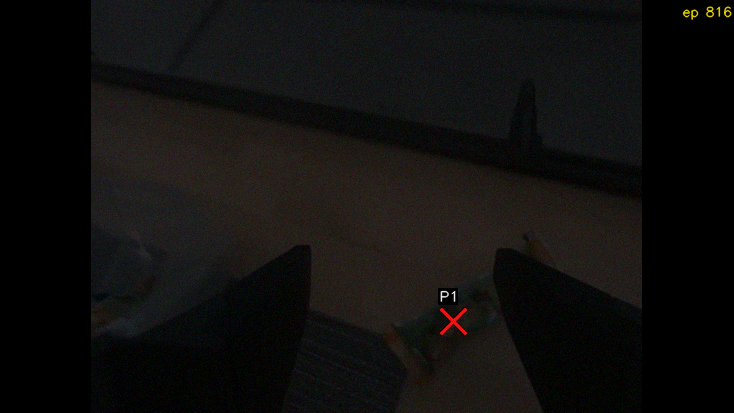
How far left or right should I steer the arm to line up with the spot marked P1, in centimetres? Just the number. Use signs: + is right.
4.8
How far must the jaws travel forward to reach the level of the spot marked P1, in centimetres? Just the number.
11.5
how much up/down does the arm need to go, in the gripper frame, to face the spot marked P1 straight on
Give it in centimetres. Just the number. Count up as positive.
-10.8
